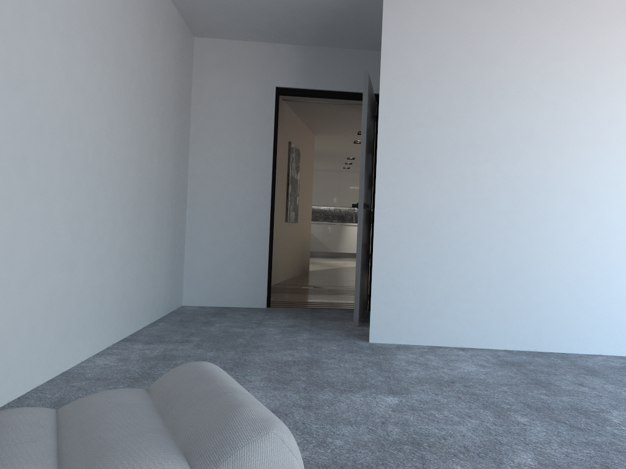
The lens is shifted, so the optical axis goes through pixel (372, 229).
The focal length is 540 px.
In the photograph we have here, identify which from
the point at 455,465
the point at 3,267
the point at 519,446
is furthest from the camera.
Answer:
the point at 3,267

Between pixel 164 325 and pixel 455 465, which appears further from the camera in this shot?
pixel 164 325

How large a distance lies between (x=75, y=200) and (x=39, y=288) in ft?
1.69

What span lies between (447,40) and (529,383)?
2274mm

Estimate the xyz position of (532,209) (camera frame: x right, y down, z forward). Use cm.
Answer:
(108, -13, 361)

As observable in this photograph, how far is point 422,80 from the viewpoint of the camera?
3660 millimetres

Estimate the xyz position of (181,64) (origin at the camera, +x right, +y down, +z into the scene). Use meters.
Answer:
(-1.63, -1.41, 4.58)

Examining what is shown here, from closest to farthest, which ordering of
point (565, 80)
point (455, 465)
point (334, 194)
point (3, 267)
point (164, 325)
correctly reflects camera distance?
point (455, 465), point (3, 267), point (565, 80), point (164, 325), point (334, 194)

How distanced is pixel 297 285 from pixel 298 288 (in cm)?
38

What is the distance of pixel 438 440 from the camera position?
196cm

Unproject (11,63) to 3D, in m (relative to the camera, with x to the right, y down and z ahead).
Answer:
(-1.40, -0.64, 2.09)

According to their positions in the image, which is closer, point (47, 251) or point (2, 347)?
point (2, 347)

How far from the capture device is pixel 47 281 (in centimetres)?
244

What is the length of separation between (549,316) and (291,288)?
3.92 meters

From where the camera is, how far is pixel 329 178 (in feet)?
51.6

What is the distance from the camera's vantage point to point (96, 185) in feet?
9.64

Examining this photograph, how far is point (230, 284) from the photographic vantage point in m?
5.03

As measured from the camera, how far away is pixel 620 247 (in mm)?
3579

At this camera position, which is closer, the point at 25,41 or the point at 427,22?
the point at 25,41

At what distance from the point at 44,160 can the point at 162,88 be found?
1867mm

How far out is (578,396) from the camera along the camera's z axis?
2.60 meters

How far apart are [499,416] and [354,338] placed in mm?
1676

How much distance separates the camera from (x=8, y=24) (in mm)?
2062
